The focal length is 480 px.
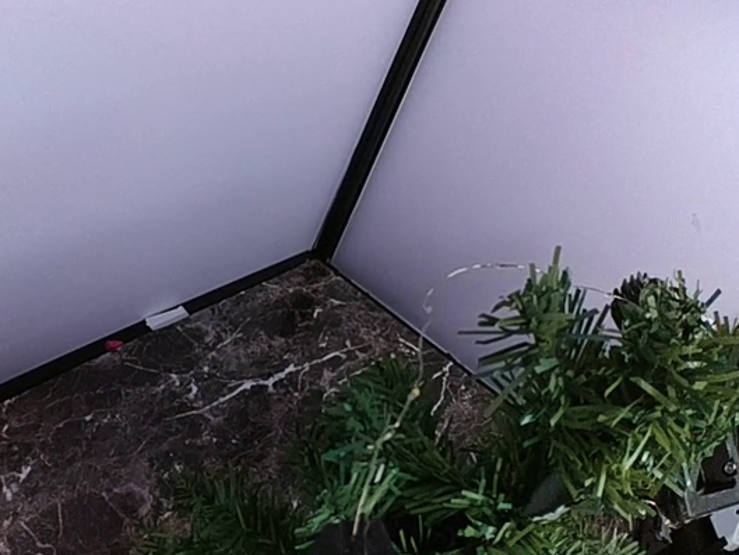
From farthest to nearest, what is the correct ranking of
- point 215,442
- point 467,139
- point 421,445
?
point 467,139
point 215,442
point 421,445

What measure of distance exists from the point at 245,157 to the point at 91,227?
217mm

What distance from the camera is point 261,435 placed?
51.0cm

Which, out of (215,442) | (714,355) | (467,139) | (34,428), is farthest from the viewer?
(467,139)

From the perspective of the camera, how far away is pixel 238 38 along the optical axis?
44.2cm

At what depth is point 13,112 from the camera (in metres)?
0.288

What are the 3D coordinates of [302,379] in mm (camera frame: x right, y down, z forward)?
(-86, 131, 604)

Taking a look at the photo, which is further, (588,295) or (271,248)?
(271,248)

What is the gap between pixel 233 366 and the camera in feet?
1.883

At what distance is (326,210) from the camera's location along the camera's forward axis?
84.6 centimetres

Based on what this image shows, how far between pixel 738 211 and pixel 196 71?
0.707 m

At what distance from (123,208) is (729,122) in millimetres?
766

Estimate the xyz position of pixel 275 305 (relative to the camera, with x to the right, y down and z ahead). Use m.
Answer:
(-0.138, 0.041, 0.701)

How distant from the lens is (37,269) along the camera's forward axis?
1.289ft

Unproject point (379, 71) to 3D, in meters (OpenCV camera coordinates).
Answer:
(0.018, -0.322, 0.707)

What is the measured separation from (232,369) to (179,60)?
36.2cm

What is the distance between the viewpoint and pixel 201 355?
565 millimetres

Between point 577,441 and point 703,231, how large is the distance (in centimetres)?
62.8

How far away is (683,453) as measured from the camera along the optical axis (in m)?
0.105

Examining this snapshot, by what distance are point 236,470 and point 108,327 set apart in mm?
244

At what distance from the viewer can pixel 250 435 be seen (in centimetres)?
50.4

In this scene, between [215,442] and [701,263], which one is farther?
[701,263]

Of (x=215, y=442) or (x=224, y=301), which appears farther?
(x=224, y=301)
